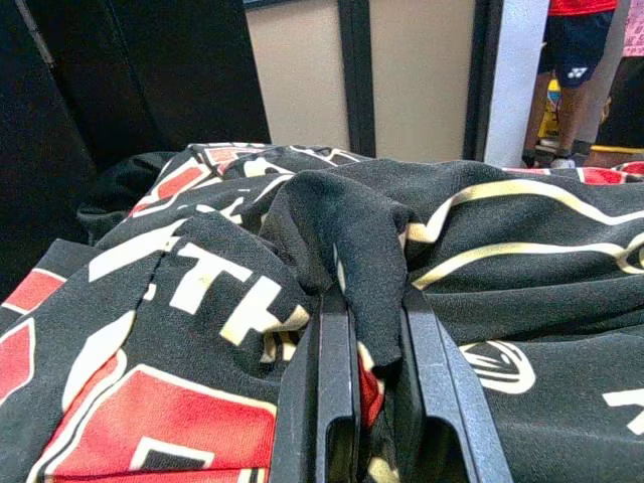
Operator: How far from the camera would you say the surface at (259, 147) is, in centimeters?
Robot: Close to 22.6 centimeters.
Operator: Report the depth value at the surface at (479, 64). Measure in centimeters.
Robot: Somewhere near 84.2 centimeters.
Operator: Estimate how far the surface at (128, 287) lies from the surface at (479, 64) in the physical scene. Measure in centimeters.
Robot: Best guess: 91.6 centimeters.
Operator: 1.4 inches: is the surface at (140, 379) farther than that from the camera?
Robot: yes
